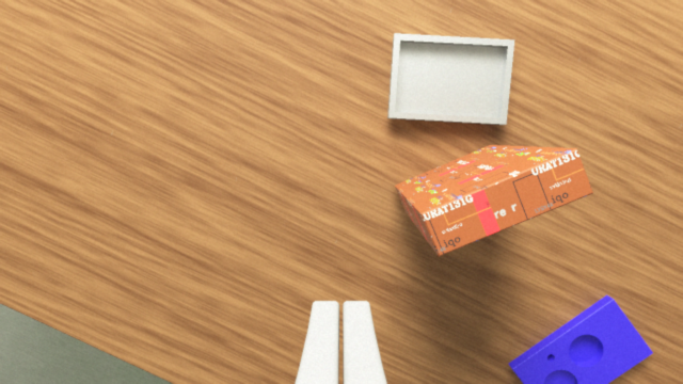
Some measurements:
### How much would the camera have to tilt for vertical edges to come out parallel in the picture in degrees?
83°

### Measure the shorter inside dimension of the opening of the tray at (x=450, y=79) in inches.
2.2in

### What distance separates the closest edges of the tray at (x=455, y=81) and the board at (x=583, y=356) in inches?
7.0in

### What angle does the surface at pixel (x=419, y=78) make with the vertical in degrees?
90°

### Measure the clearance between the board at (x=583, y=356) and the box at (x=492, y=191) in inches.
5.7in

